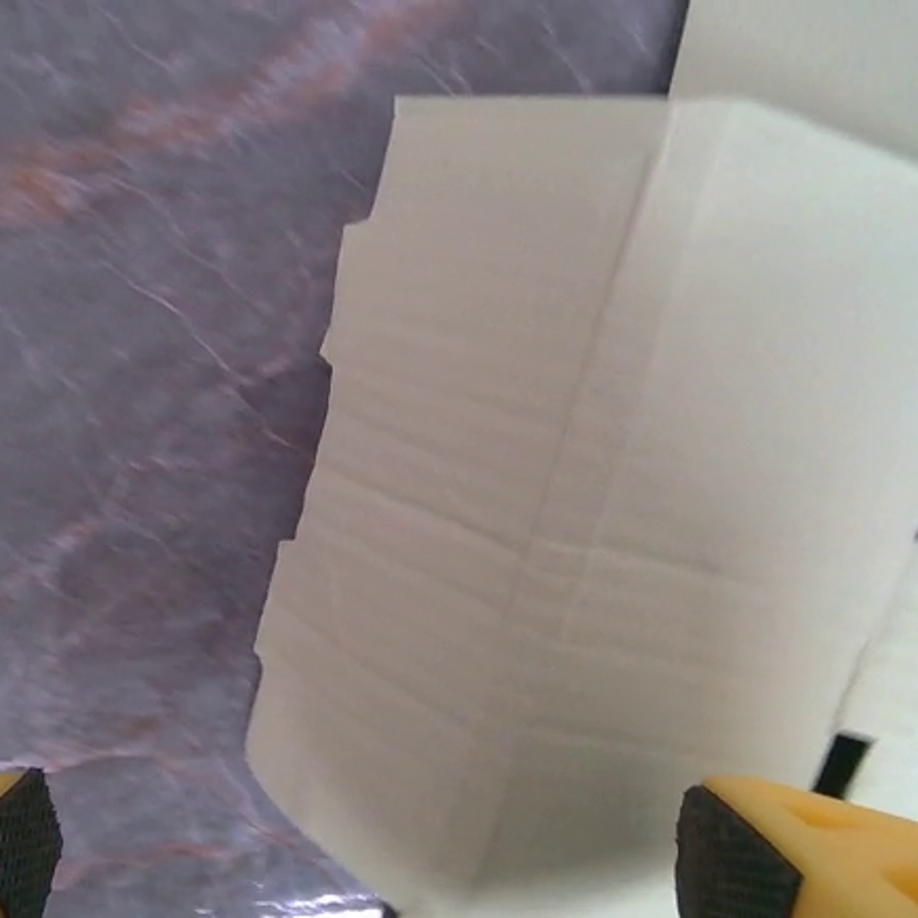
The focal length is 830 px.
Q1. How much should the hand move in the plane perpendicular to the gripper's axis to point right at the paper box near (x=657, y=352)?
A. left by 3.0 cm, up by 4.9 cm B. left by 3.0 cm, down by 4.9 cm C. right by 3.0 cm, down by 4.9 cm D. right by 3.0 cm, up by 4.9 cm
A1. D.

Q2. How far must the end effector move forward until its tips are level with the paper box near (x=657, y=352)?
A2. 1.6 cm

